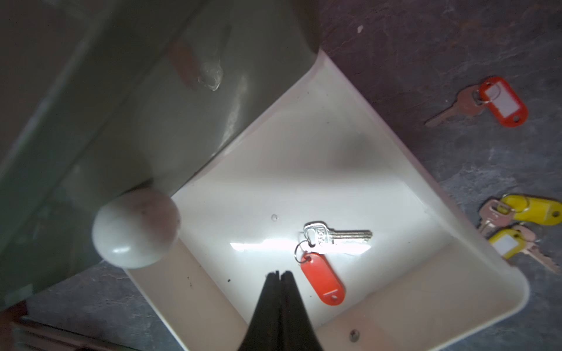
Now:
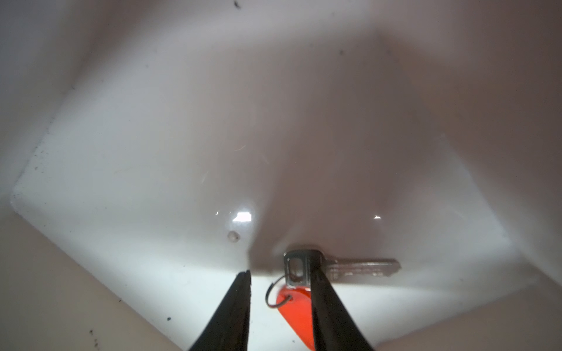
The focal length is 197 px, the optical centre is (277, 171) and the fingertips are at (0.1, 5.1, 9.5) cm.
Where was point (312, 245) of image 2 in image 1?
[320, 222]
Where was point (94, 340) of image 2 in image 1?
[190, 283]
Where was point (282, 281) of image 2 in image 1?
[303, 244]
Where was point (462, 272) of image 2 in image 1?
[409, 237]
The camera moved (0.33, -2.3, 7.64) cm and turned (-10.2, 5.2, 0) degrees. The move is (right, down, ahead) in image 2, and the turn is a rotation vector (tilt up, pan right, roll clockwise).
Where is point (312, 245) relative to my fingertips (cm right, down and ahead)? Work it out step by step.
Same point in image 1: (320, 222)
Lens distortion: small
With the camera's turn undone = (320, 222) rotated by (10.2, -5.2, 0) degrees = (301, 185)
Parallax in y = 185 - 245 = -60 px
Pixels from centre = 185 - 171 = 14 px
Depth = (focal length × move down - pixels from centre × move ahead) / parallax = (197 × (-2.3) - 14 × 7.64) / (-60) = (-453.1 - 106.96) / (-60) = -560.06 / (-60) = 9.3 cm
Right of the camera ≈ 1.7 cm
Down from the camera ≈ 3.3 cm
From the fingertips = (right, down, depth) - fingertips = (1.7, 3.3, 9.3) - (0.1, 5.1, 9.5) = (1.6, -1.8, -0.2) cm
Between the fingers? maybe
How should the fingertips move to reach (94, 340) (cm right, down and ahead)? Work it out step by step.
Same point in image 1: (190, 283)
Lens distortion: small
With the camera's turn undone = (190, 283) rotated by (10.2, -5.2, 0) degrees = (176, 244)
Parallax in y = 244 - 340 = -96 px
Pixels from centre = 244 - 171 = 73 px
Depth = (focal length × move down - pixels from centre × move ahead) / parallax = (197 × (-2.3) - 73 × 7.64) / (-96) = (-453.1 - 557.72) / (-96) = -1010.82 / (-96) = 10.5 cm
Right of the camera ≈ -9.7 cm
Down from the camera ≈ 8.4 cm
From the fingertips = (right, down, depth) - fingertips = (-9.7, 8.4, 10.5) - (0.1, 5.1, 9.5) = (-9.8, 3.3, 1.0) cm
Between the fingers? no
